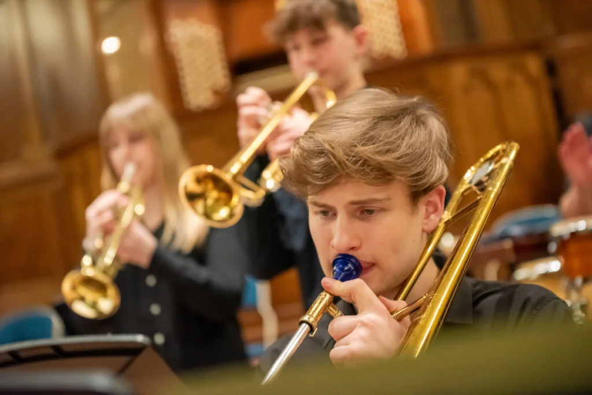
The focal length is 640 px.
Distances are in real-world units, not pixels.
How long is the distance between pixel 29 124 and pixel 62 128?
11.4 inches

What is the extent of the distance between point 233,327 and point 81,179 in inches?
132

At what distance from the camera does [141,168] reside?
2262 mm

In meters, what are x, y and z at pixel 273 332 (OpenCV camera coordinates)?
(-0.12, 0.74, 3.51)

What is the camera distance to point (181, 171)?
2.30 meters

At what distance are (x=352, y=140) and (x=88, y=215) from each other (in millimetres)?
1287

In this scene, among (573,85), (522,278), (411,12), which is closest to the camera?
(522,278)

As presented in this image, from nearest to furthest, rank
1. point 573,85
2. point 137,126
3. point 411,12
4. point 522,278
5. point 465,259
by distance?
point 465,259, point 522,278, point 137,126, point 573,85, point 411,12

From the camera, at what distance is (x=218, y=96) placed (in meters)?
6.34

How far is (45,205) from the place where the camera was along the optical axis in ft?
17.4

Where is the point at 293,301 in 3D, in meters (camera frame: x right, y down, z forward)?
(-0.01, 0.72, 4.48)

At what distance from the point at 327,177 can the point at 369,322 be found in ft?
0.96

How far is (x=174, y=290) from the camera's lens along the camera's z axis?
6.80 feet

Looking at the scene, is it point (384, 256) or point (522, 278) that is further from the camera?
point (522, 278)

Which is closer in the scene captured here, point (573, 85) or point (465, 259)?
point (465, 259)

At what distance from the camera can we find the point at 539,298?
3.57 ft

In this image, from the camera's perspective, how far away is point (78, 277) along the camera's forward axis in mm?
2127

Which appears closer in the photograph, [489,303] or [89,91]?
[489,303]

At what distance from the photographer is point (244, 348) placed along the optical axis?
2100 mm

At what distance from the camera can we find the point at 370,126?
3.84ft

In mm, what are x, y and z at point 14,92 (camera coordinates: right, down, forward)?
(-2450, -911, 5594)

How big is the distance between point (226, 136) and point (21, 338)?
8.02 ft

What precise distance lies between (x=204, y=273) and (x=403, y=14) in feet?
15.4
